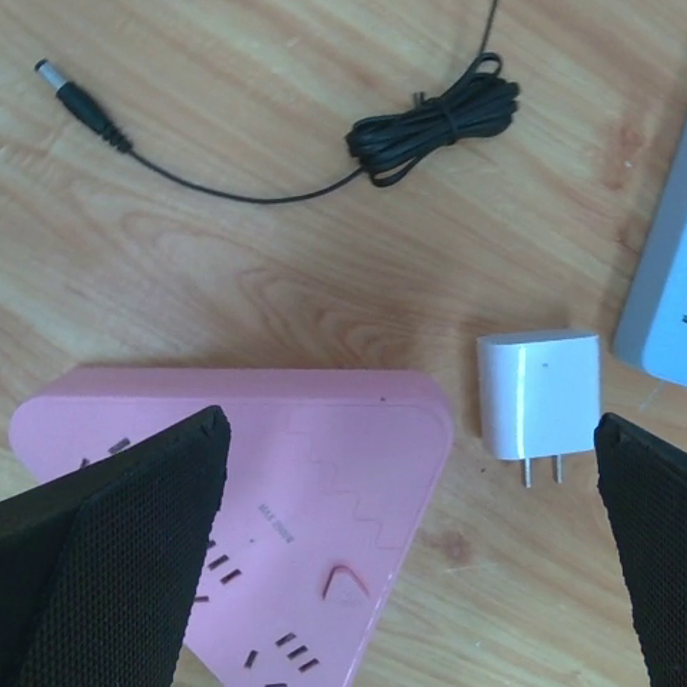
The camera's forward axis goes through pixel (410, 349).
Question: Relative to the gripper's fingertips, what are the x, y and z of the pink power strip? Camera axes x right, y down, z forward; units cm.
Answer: [-2.0, 0.7, 3.8]

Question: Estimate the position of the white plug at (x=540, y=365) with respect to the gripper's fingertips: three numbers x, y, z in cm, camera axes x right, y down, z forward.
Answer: [4.6, -1.3, 6.6]

